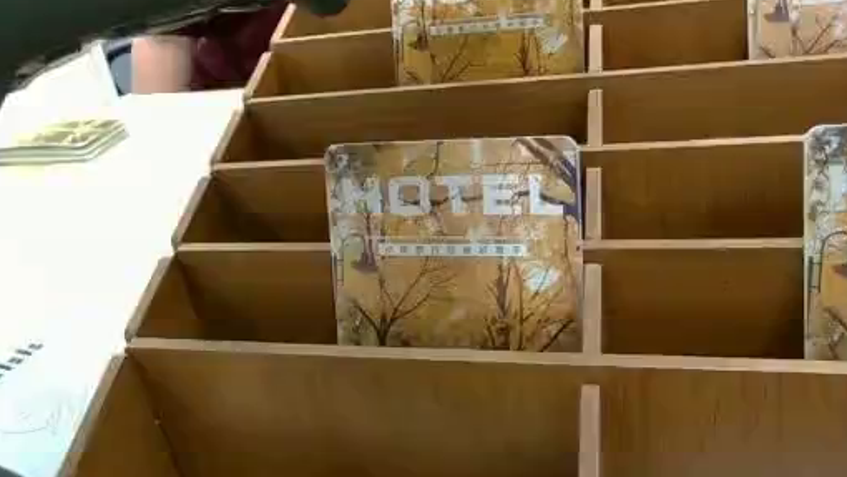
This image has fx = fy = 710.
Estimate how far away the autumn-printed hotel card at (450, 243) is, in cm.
15.2
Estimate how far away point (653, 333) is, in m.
0.14
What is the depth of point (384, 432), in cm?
14.0
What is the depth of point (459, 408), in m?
0.13
